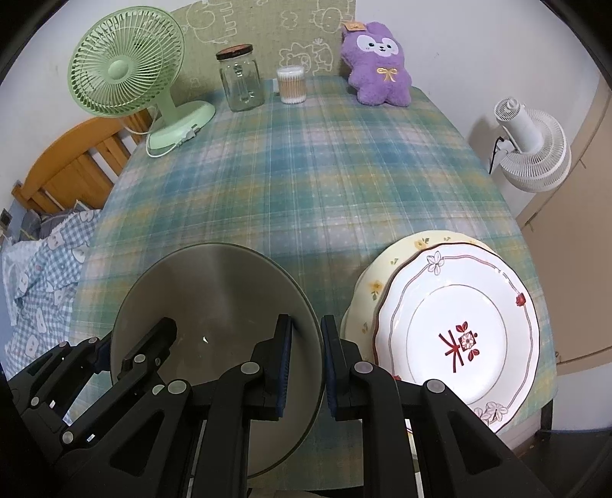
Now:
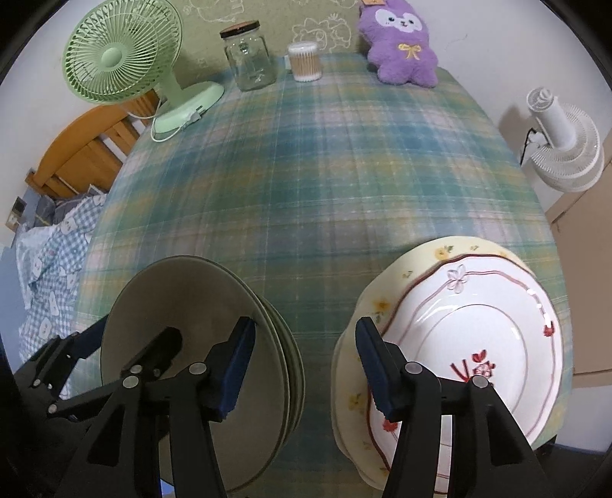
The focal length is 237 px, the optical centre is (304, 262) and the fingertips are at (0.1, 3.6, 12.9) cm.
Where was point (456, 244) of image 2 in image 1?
[431, 236]
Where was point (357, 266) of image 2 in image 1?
[349, 262]
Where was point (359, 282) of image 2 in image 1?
[352, 274]
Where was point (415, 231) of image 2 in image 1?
[396, 230]
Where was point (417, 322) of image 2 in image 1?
[405, 299]
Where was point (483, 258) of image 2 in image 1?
[455, 245]
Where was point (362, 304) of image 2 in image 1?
[359, 288]
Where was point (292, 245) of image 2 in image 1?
[293, 247]
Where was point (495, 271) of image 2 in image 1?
[466, 255]
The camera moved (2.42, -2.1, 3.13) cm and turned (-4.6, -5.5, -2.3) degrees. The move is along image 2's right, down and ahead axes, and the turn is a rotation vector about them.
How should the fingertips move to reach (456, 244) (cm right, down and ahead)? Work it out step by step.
Match in image 1: (431, 236)
Lens distortion: noticeable, but triangulation still works here
Without the rotation = (431, 236) rotated by (4.6, 5.5, 2.3) degrees = (465, 220)
Disparity in y = 220 - 244 = -24 px
Pixels from centre = 220 - 262 = -42 px
Depth = (focal length * move down - pixels from centre * move ahead) / disparity = (237 * (-2.1) - (-42) * 3.13) / (-24) = (-497.7 - (-131.46)) / (-24) = -366.24 / (-24) = 15.3 cm
Right of the camera ≈ 11.6 cm
Down from the camera ≈ -1.4 cm
From the fingertips = (right, down, depth) - fingertips = (11.6, -1.4, 15.3) - (0.1, 3.6, 12.9) = (11.5, -5.0, 2.4) cm
If I closed now, would that point be between the fingertips? no
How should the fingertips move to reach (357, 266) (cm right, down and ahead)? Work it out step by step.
Match in image 1: (349, 262)
Lens distortion: small
Without the rotation = (349, 262) rotated by (4.6, 5.5, 2.3) degrees = (374, 245)
Disparity in y = 245 - 266 = -21 px
Pixels from centre = 245 - 262 = -17 px
Depth = (focal length * move down - pixels from centre * move ahead) / disparity = (237 * (-2.1) - (-17) * 3.13) / (-21) = (-497.7 - (-53.21)) / (-21) = -444.49 / (-21) = 21.2 cm
Right of the camera = (x - centre x) * depth / focal length = (357 - 304) * 21.2 / 237 = 4.7 cm
Down from the camera = (y - centre y) * depth / focal length = (266 - 262) * 21.2 / 237 = 0.4 cm
From the fingertips = (right, down, depth) - fingertips = (4.7, 0.4, 21.2) - (0.1, 3.6, 12.9) = (4.6, -3.2, 8.3) cm
If I closed now, would that point be between the fingertips? no
